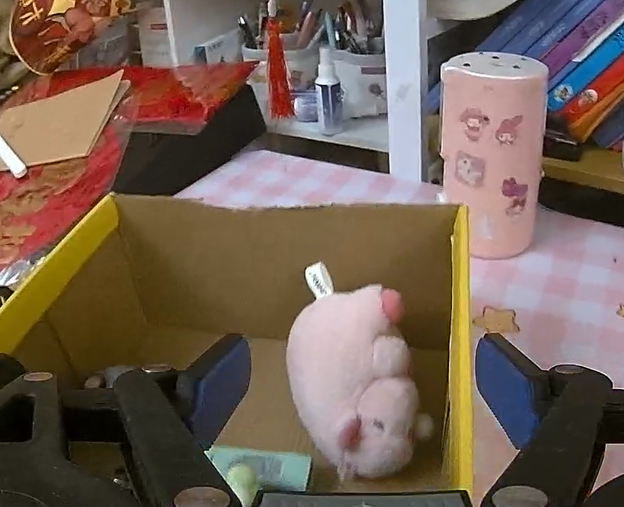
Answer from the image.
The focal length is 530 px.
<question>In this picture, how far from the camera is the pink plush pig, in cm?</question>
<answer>27.1</answer>
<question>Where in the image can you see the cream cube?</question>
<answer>not in this picture</answer>
